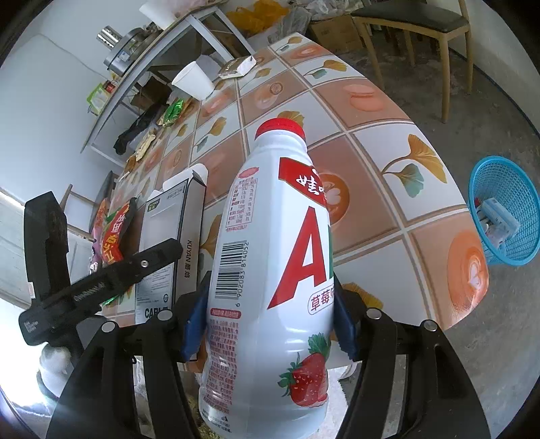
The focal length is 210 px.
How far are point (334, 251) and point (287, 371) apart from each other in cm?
8.0

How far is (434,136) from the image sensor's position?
524 mm

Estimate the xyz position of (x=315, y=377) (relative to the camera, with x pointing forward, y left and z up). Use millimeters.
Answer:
(64, -19, -61)

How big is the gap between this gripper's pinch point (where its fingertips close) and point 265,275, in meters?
0.06

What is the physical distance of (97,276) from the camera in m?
0.10

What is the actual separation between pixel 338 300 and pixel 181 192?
0.18 meters

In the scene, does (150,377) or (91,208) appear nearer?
(150,377)

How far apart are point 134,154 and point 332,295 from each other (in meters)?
0.68

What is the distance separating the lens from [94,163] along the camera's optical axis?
1312 mm

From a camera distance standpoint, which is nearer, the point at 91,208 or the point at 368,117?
the point at 368,117

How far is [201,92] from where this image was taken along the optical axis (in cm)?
37.8

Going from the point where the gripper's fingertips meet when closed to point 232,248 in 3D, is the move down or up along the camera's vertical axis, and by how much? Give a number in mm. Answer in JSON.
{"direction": "up", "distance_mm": 26}

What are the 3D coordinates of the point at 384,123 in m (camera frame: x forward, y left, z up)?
(0.145, -0.102, 0.087)

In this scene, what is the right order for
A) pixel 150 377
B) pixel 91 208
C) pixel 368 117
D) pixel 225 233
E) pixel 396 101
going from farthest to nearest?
pixel 91 208 > pixel 396 101 > pixel 368 117 > pixel 225 233 > pixel 150 377

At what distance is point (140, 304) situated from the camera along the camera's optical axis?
167mm

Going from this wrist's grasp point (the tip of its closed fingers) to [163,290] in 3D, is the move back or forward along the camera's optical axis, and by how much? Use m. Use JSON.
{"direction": "forward", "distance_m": 0.028}

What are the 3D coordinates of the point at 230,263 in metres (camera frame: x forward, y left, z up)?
(0.086, 0.016, -0.017)

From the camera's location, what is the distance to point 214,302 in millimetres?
83

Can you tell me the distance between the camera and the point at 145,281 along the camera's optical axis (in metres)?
0.17

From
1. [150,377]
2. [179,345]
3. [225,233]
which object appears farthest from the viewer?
[225,233]

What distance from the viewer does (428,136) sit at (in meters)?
0.54

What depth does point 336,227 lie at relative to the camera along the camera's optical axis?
0.13m

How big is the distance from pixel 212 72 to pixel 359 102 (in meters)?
1.41

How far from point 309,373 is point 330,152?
151 millimetres

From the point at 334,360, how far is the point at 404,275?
63 mm

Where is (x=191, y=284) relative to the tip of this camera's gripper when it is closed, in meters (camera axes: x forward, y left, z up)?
(0.041, 0.069, -0.018)

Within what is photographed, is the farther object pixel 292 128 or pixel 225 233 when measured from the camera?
pixel 292 128
